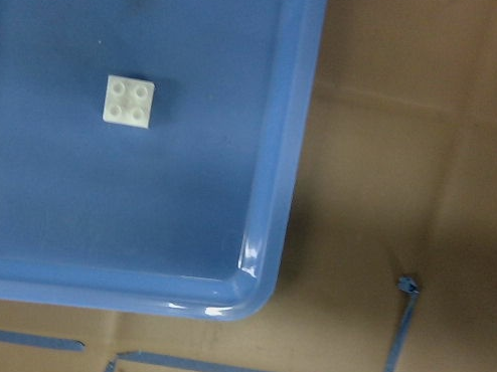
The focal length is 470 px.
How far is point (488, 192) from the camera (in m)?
0.413
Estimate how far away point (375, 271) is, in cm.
41.8
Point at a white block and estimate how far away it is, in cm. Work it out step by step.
Position in the image: (129, 96)
Edges: (105, 98), (151, 105)
Apparent size = sqrt((151 - 105)^2 + (105 - 98)^2) = 47 px
True size: about 3.5 cm
Depth = focal length * true size / apparent size = 470 * 3.5 / 47 = 35.0 cm
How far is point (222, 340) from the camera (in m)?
0.418
